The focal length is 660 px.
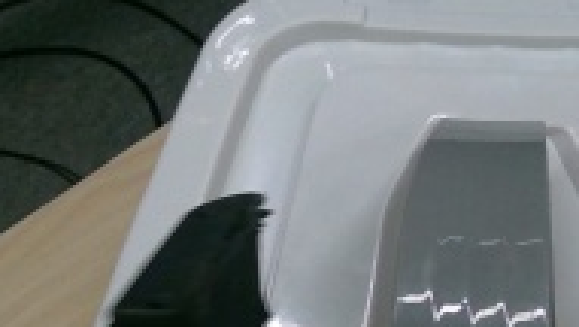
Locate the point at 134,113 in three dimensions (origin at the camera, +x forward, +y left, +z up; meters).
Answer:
(1.289, 0.283, 0.091)

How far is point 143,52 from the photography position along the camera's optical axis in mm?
1387

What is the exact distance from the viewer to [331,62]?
19.7 centimetres

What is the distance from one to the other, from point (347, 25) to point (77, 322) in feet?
0.617

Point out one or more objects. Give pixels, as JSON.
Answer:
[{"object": "grey handle", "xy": [477, 304]}]

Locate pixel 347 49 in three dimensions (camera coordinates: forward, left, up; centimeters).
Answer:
(19.8, -1.8, 3.4)

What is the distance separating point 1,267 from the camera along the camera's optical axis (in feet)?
1.068

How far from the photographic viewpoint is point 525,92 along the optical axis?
7.12 inches

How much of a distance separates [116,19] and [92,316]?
124.8 centimetres

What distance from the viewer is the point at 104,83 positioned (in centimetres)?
134.9

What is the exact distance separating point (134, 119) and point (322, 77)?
1.124 metres

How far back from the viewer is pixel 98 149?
1245 millimetres

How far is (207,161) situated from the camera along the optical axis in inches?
6.92

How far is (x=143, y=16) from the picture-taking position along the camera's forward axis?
145.7cm
